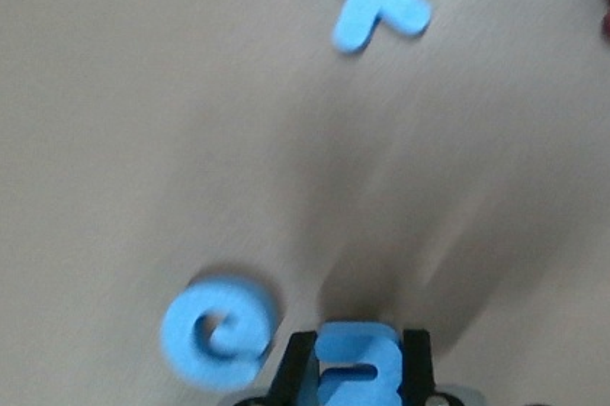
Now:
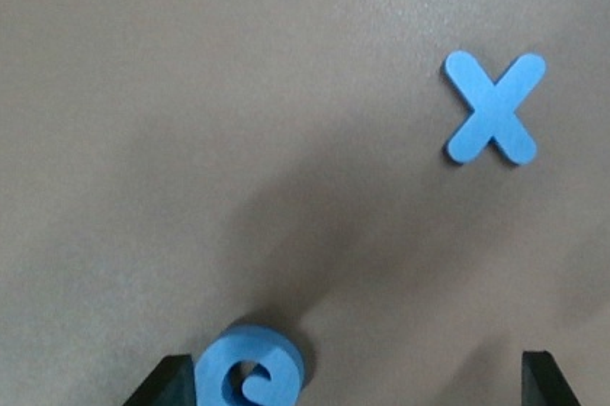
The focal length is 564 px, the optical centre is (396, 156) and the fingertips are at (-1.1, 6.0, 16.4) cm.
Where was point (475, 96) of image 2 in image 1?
out of view
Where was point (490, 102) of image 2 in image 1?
out of view
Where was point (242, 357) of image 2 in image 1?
[200, 309]
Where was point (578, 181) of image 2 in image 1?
[492, 33]
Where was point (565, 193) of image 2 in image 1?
[480, 51]
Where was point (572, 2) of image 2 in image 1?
out of view
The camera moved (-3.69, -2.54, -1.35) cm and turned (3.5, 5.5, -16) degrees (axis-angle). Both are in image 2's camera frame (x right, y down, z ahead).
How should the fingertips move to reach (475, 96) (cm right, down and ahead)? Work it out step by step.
Match in image 1: out of view, so can't triangulate
Estimated depth ≈ 15.8 cm
Right of the camera = (x - centre x) * depth / focal length = (475 - 396) * 15.8 / 564 = 2.2 cm
Down from the camera = (y - centre y) * depth / focal length = (96 - 156) * 15.8 / 564 = -1.7 cm
From the fingertips = (right, down, depth) - fingertips = (2.2, -1.7, 15.8) - (-1.1, 6.0, 16.4) = (3.3, -7.7, -0.6) cm
Between the fingers? no
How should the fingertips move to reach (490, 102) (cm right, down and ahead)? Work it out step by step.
Match in image 1: out of view, so can't triangulate
Estimated depth ≈ 15.9 cm
Right of the camera = (x - centre x) * depth / focal length = (490 - 396) * 15.9 / 564 = 2.7 cm
Down from the camera = (y - centre y) * depth / focal length = (102 - 156) * 15.9 / 564 = -1.5 cm
From the fingertips = (right, down, depth) - fingertips = (2.7, -1.5, 15.9) - (-1.1, 6.0, 16.4) = (3.8, -7.5, -0.5) cm
Between the fingers? no
